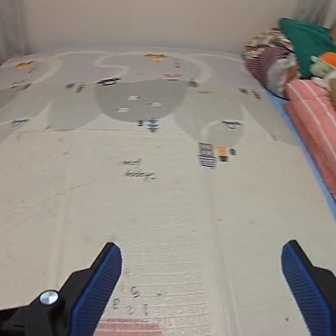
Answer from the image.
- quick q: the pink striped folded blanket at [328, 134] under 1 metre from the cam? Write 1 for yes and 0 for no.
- 1
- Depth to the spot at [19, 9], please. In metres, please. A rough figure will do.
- 1.17 metres
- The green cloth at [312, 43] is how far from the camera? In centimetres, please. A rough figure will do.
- 103 centimetres
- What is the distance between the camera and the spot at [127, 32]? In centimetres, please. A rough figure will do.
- 139 centimetres
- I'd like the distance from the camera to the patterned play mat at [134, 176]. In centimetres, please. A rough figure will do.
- 72 centimetres
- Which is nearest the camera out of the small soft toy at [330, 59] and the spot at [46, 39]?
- The small soft toy at [330, 59]
